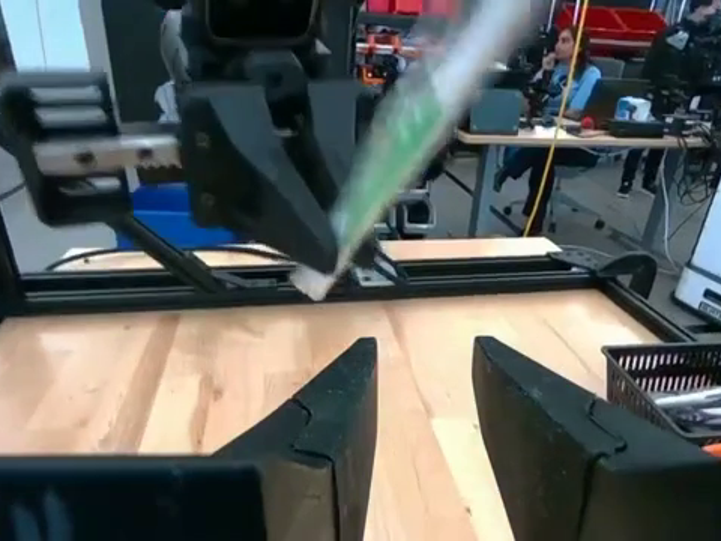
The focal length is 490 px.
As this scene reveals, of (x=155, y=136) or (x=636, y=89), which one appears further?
(x=636, y=89)

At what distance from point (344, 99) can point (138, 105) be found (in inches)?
157.60

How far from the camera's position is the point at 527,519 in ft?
0.248

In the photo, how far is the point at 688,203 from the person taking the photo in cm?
255.7

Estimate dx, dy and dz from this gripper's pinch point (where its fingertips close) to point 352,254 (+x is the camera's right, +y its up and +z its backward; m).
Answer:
(-0.017, 0.024, -0.045)

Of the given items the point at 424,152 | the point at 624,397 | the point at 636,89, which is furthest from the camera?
the point at 636,89

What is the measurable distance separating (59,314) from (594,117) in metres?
2.707

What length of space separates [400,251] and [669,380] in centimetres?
39.6

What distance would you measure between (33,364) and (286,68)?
424 mm

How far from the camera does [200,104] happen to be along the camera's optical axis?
0.557ft

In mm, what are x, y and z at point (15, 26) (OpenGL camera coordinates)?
(-2598, 1844, -3716)

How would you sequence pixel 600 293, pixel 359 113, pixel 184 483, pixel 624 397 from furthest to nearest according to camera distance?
pixel 600 293 → pixel 624 397 → pixel 359 113 → pixel 184 483

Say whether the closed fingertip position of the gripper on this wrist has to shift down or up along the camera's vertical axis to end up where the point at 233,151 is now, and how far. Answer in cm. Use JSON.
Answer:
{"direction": "up", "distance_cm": 6.0}

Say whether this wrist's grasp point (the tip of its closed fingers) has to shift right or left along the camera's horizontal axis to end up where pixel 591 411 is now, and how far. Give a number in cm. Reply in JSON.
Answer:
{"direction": "right", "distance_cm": 1.9}

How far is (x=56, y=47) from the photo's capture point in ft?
12.569

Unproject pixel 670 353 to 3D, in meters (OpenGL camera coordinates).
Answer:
(0.288, -0.077, -0.436)

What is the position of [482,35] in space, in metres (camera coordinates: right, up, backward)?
(0.025, 0.048, -0.099)

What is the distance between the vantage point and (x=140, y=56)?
3.526m

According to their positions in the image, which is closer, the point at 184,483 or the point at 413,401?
the point at 184,483

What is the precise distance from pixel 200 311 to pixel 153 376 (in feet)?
0.386

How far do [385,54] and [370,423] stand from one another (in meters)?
2.166

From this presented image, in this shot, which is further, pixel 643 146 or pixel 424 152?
pixel 643 146

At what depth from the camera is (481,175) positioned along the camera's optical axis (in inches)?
98.27

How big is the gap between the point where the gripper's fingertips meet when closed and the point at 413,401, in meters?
0.345

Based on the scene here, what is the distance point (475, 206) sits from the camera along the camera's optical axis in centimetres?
258.2

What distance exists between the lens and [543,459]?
0.069 meters

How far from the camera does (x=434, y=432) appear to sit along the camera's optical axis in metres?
0.405
